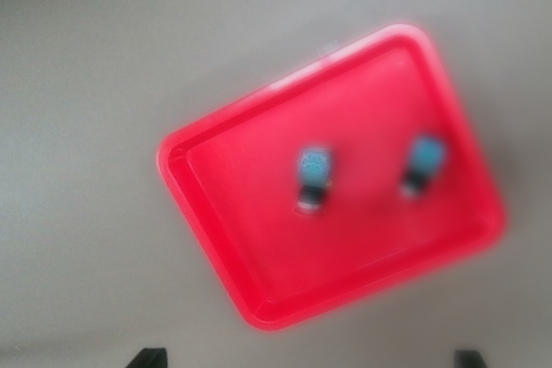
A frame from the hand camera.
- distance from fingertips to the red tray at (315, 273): 43.1 cm
